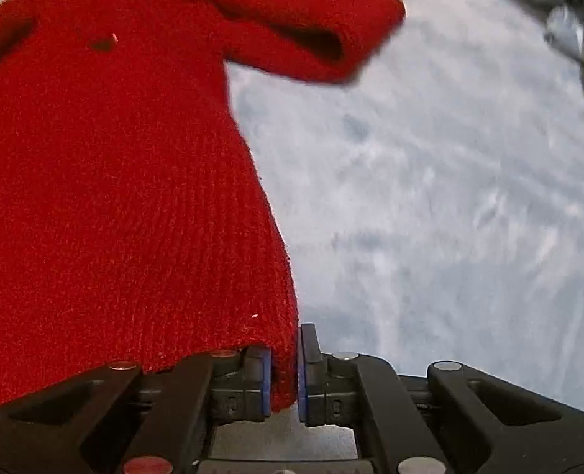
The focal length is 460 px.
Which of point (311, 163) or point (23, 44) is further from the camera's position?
point (23, 44)

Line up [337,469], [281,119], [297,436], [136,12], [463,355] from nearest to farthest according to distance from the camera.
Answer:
[337,469]
[297,436]
[463,355]
[281,119]
[136,12]

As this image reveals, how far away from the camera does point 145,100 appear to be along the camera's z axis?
344 millimetres

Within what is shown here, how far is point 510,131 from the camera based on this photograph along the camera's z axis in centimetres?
36.9

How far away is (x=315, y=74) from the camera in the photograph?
40.0cm

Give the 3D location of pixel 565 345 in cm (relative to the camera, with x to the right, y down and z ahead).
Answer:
(17.8, 7.1, 25.9)

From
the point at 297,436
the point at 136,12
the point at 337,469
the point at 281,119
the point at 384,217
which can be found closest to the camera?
the point at 337,469

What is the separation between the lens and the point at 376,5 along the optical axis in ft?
1.385

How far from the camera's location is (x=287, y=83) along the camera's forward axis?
1.320ft

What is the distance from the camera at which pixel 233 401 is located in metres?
0.094

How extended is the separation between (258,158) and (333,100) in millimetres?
91

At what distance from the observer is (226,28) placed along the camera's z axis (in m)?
0.424

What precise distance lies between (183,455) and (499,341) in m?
0.251

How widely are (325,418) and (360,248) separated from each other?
0.216m

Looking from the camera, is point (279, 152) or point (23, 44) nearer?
point (279, 152)

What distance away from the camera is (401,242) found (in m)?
0.306

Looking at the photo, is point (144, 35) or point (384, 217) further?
point (144, 35)

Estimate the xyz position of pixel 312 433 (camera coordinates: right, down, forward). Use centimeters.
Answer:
(1.1, 9.8, 21.8)

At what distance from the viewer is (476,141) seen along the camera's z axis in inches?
14.22

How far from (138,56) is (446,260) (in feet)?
1.028

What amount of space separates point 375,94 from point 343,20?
0.074 m

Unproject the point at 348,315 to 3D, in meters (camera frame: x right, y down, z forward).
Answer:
(0.034, 0.047, 0.278)

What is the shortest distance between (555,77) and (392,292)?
1.067 ft
